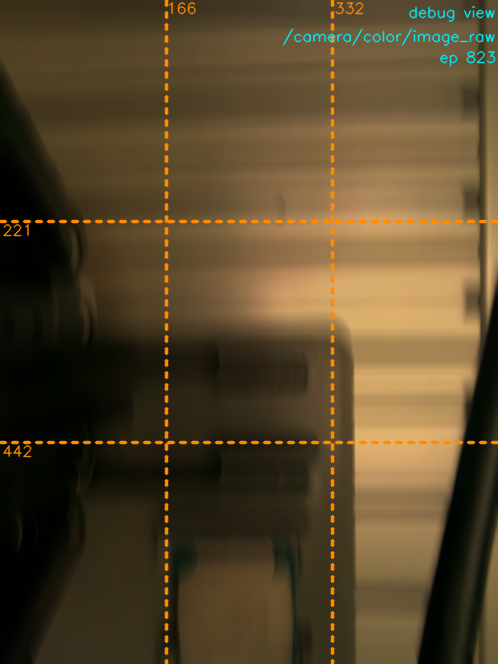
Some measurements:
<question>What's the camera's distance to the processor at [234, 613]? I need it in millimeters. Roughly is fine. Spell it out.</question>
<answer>One hundred sixty-two millimetres.</answer>
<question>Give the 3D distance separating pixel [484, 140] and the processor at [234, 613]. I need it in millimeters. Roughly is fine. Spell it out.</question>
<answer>Two hundred six millimetres.</answer>
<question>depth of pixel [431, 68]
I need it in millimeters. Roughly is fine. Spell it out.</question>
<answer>One hundred eighty-three millimetres.</answer>
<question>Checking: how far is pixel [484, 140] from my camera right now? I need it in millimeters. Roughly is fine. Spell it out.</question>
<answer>One hundred eighty-two millimetres.</answer>
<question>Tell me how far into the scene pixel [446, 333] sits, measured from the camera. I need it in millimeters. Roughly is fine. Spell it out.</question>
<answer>One hundred eighty-three millimetres.</answer>
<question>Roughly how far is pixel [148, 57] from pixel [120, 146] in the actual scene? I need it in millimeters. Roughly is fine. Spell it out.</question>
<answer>Thirty-eight millimetres.</answer>
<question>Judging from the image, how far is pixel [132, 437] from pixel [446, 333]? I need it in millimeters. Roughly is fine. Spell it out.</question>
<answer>One hundred thirty-two millimetres.</answer>
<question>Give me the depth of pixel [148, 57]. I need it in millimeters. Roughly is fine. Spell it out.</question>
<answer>One hundred eighty-eight millimetres.</answer>
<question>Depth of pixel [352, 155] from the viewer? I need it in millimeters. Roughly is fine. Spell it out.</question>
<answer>One hundred eighty-five millimetres.</answer>
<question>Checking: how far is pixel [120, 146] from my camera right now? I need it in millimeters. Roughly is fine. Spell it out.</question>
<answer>One hundred eighty-eight millimetres.</answer>
